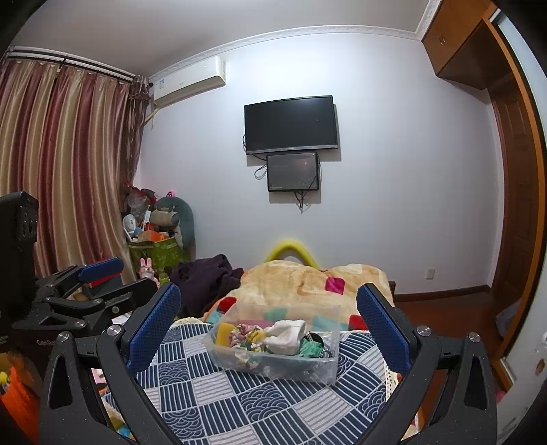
Question: If I'm looking through this camera, how far away is the white sock at column 285, row 334? Use a full sentence.
Answer: In this image, the depth of the white sock at column 285, row 334 is roughly 0.34 m.

Question: If I'm looking through this camera, how far away is the box at column 290, row 368? Use a full sentence.
Answer: In this image, the depth of the box at column 290, row 368 is roughly 0.30 m.

Question: If I'm looking through this camera, how far away is the green bag at column 155, row 251? Use a full sentence.
Answer: In this image, the depth of the green bag at column 155, row 251 is roughly 1.54 m.

